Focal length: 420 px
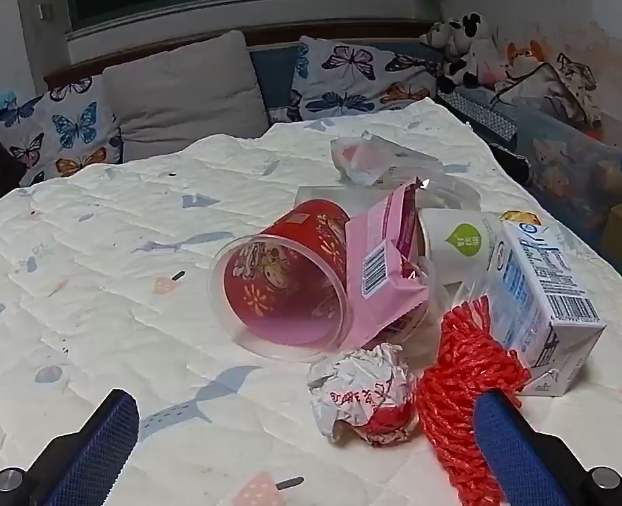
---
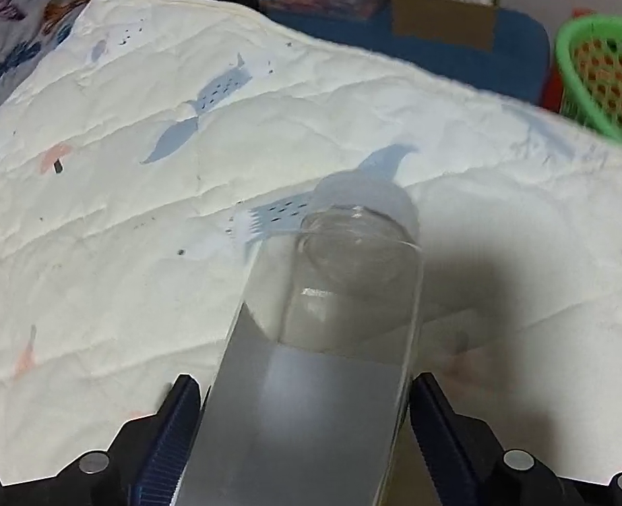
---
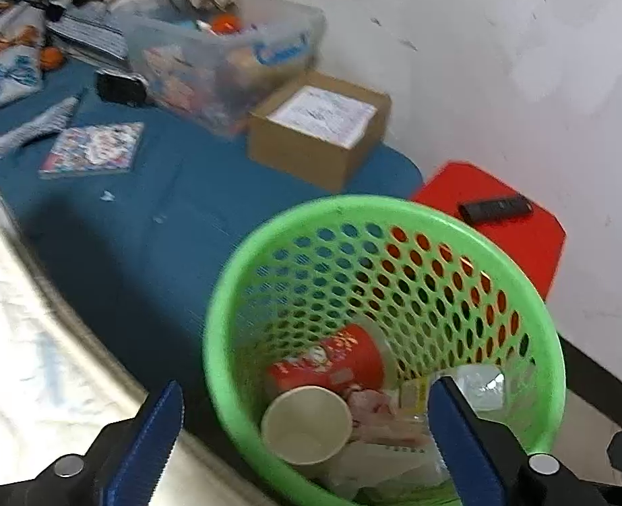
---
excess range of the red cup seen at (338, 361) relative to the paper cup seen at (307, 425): 6.2 centimeters
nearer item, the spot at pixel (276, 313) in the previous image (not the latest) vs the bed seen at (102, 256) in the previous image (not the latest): the spot at pixel (276, 313) in the previous image (not the latest)
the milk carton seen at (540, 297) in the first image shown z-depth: 20.5 centimeters
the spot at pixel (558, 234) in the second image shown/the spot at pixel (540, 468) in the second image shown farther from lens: the spot at pixel (558, 234) in the second image shown
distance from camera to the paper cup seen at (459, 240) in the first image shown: 27.7 centimeters
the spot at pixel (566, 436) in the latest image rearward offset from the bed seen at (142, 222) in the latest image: 18.7 centimeters
